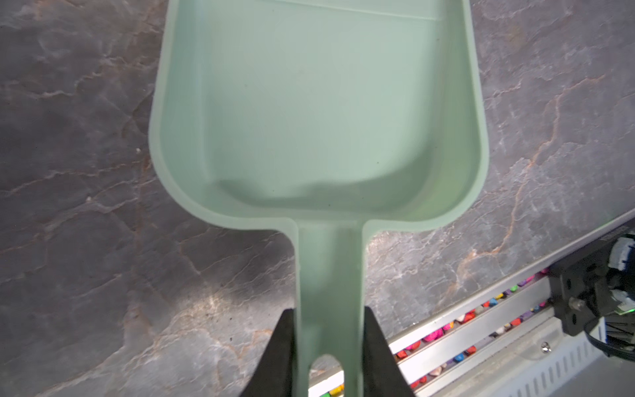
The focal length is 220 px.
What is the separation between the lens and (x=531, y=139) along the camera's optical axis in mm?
206

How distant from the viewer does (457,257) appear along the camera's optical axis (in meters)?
0.19

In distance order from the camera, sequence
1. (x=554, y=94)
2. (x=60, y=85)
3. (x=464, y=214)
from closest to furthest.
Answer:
1. (x=60, y=85)
2. (x=464, y=214)
3. (x=554, y=94)

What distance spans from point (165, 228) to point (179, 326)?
0.06 m

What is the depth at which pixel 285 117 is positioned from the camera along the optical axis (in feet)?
0.38

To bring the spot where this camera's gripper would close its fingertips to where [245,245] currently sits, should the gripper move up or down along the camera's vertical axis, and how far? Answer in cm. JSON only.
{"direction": "up", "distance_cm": 2.1}

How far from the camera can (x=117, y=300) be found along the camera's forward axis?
0.12 meters

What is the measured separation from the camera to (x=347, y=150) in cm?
11.7

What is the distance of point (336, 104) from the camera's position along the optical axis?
118 mm

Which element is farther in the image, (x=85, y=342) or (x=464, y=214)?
(x=464, y=214)

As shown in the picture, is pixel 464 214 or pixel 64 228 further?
pixel 464 214

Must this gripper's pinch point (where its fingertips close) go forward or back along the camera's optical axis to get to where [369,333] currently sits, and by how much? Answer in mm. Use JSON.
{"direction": "back", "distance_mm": 21}

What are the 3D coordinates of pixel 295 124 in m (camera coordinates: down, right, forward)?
(-0.034, -0.013, 0.115)

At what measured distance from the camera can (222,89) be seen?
11.0 cm

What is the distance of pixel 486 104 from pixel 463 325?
0.593 ft

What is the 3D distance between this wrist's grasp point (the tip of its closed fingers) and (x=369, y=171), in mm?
72

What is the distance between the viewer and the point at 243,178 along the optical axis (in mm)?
109

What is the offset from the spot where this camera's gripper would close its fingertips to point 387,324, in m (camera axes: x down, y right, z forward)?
(0.042, 0.052, 0.078)

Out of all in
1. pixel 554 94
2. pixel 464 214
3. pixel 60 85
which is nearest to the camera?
pixel 60 85

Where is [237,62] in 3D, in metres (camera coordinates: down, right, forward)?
(-0.063, -0.043, 0.113)

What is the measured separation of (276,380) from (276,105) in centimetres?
10.5

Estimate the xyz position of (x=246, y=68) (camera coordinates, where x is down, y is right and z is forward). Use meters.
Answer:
(-0.060, -0.038, 0.113)

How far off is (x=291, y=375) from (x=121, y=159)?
0.443 feet

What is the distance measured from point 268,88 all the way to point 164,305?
0.427 feet

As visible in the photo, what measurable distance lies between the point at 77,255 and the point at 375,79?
18.2cm

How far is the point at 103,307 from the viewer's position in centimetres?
12.3

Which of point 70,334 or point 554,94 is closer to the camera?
point 70,334
